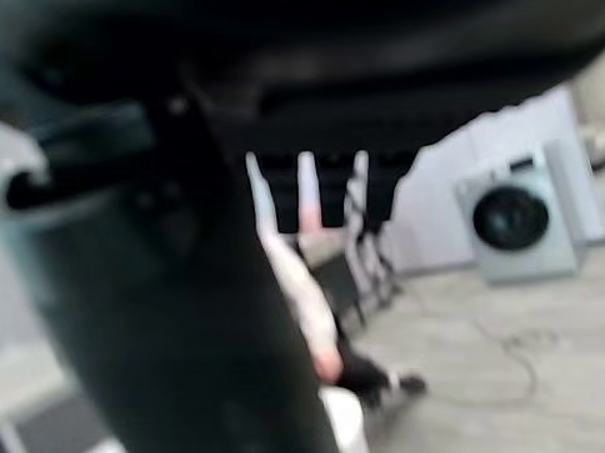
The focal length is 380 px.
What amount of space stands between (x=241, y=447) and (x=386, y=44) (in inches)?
2.71

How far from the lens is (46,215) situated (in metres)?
0.051

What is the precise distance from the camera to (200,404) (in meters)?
0.062

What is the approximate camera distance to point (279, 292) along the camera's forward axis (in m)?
0.069

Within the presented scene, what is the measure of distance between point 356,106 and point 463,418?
1.258 m

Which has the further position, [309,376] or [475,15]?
[309,376]

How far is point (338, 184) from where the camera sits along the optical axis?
0.123 meters

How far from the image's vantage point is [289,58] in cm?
4.8

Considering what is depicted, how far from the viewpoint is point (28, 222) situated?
51mm

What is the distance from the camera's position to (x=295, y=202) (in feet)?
0.419

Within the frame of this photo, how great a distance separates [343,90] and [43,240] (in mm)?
44

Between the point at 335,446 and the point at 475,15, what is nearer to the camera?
the point at 475,15

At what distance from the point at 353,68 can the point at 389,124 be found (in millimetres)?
16

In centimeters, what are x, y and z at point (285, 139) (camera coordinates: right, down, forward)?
(-0.3, -1.6, 7.1)

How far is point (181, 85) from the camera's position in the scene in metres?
0.053

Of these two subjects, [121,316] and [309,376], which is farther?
[309,376]

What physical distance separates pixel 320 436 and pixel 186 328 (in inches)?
1.60

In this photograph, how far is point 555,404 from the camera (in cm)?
98.1

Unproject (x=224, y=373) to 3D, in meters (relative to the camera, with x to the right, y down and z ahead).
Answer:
(-0.013, 0.024, 0.063)

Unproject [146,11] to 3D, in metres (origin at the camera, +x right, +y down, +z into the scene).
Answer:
(-0.017, -0.024, 0.044)

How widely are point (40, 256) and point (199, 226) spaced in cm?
2.0
